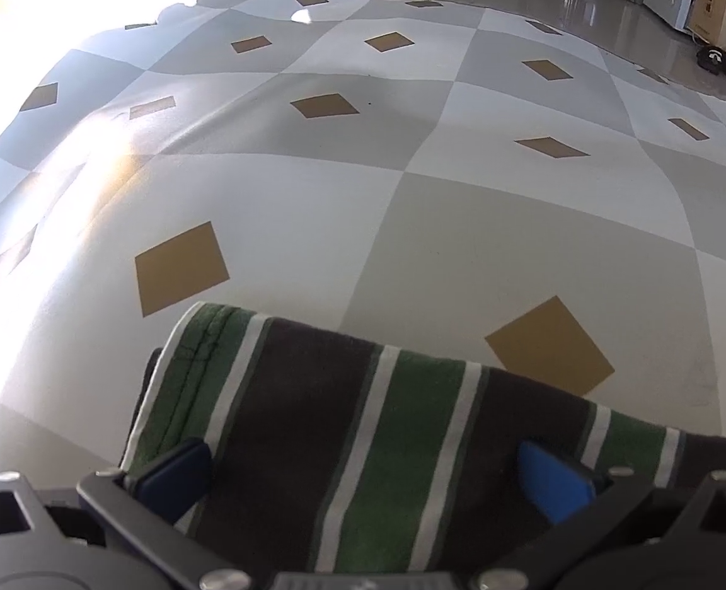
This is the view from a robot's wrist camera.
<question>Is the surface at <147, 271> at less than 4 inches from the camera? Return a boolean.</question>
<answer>False</answer>
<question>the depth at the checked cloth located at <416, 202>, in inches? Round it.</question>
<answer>9</answer>
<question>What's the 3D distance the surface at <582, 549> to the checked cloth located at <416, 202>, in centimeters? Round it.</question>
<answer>19</answer>
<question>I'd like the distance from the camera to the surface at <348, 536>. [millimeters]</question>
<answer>128</answer>
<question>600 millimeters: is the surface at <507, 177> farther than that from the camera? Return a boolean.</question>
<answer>False</answer>
